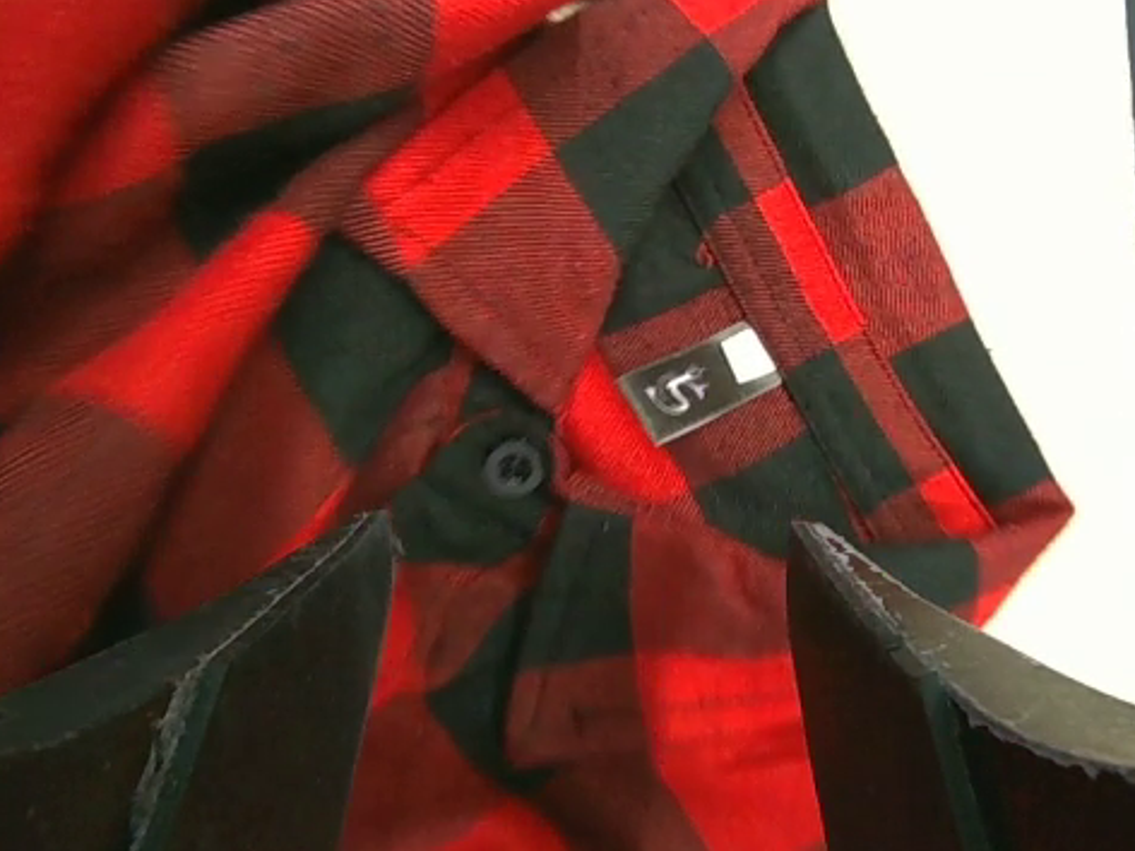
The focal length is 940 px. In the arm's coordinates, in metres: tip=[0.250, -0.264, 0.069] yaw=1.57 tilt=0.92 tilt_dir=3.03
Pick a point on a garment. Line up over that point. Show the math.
Garment: at (294, 224)
Going straight down, the gripper lands at: (568, 525)
Error right in the picture ≈ -0.044 m
Error up in the picture ≈ 0.048 m
Picture right, in the arm's axes = (cos(yaw), sin(yaw)) = (cos(1.57), sin(1.57)) = (0.001, 1.000)
Picture up, in the arm's axes = (-sin(yaw), cos(yaw)) = (-1.000, 0.001)
Move = error right × picture right + error up × picture up = -0.044 × (0.001, 1.000) + 0.048 × (-1.000, 0.001) = (-0.048, -0.044) m
Target = tip + move = (0.250, -0.264) + (-0.048, -0.044) = (0.202, -0.308) m
Distance to move = √((-0.048)² + (-0.044)²) = 0.065 m
Lined up before moving (within 0.02 m)? 0.065 ≥ 0.02, so no
